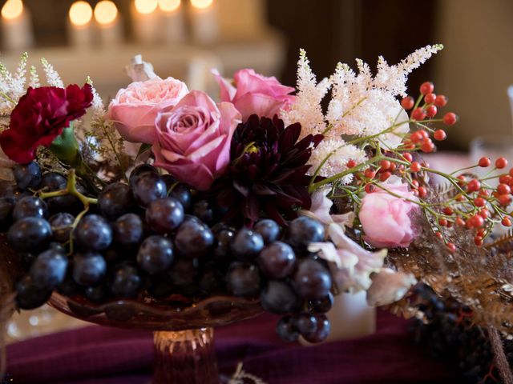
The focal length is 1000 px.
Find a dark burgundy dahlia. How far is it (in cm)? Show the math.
Pixel: (267, 171)
Endpoints: (247, 222), (282, 120)
Size in pixels = sqrt((282 - 247)^2 + (222 - 120)^2) = 108 px
Real size ≈ 5.9 cm
Depth = focal length * real size / size in pixels = 1000 * 5.9 / 108 = 54.6 cm
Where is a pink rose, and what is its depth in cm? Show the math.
Pixel: (195, 139)
Endpoints: (181, 181), (209, 98)
Size in pixels = sqrt((209 - 181)^2 + (181 - 98)^2) = 88 px
Real size ≈ 4.8 cm
Depth = focal length * real size / size in pixels = 1000 * 4.8 / 88 = 54.5 cm
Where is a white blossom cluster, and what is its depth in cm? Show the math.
Pixel: (353, 107)
Endpoints: (303, 134), (441, 48)
Size in pixels = sqrt((441 - 303)^2 + (134 - 48)^2) = 163 px
Real size ≈ 9.4 cm
Depth = focal length * real size / size in pixels = 1000 * 9.4 / 163 = 57.7 cm
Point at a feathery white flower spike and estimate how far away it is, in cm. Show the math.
Pixel: (308, 100)
Endpoints: (304, 50), (308, 134)
Size in pixels = sqrt((308 - 304)^2 + (134 - 50)^2) = 84 px
Real size ≈ 4.9 cm
Depth = focal length * real size / size in pixels = 1000 * 4.9 / 84 = 58.3 cm
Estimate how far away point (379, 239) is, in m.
0.555
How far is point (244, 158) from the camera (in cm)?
54.7
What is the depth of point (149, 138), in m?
0.571
